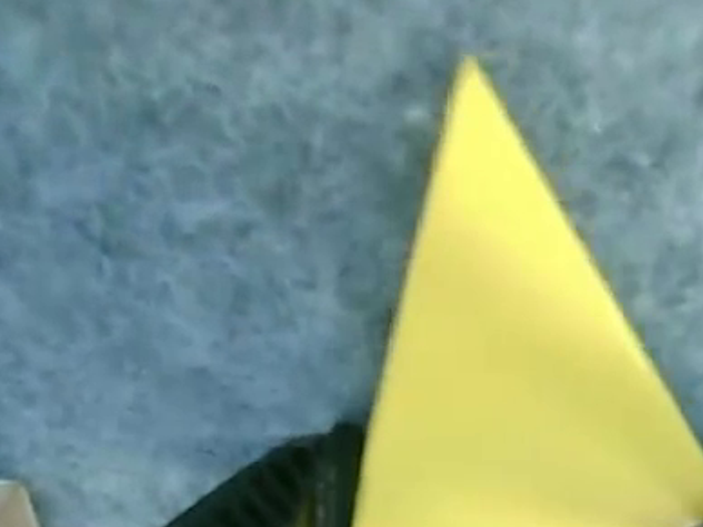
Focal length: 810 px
Work out how far the yellow triangle located at (510, 379) is from the camera's viewpoint. (in m) Tell me briefly.
Depth: 0.101 m.
Work out how far pixel (544, 440) is from the camera's viewpoint. (in m) Tell me briefly.
Depth: 0.103 m.
Work out how far pixel (459, 212) is from the camera's viewpoint. (in m) Tell me briefly.
Depth: 0.095 m.
Work out how far pixel (700, 433) is from the camera's viewpoint. (in m) Tell me briefly.
Depth: 0.105 m.
Work out how far pixel (163, 281) is from the camera's viewpoint. (in m) Tell me briefly.
Depth: 0.105 m.
